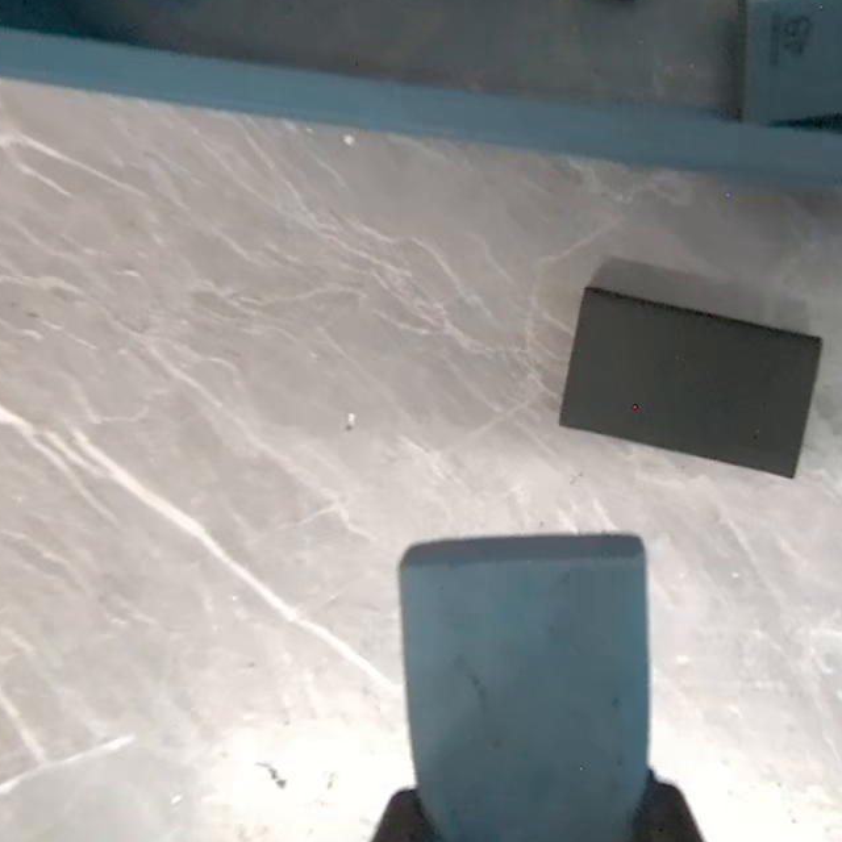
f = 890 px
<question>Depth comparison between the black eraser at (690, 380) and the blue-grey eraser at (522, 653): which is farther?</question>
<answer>That would be the black eraser.</answer>
